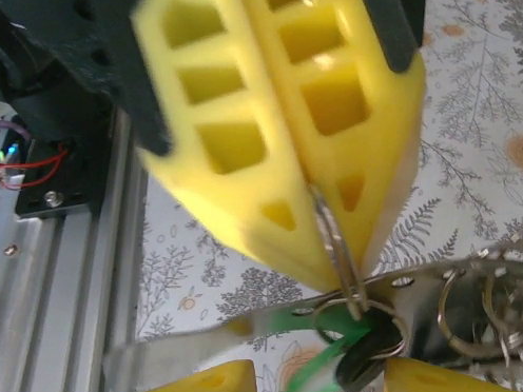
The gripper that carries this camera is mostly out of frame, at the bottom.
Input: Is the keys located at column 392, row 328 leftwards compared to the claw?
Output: No.
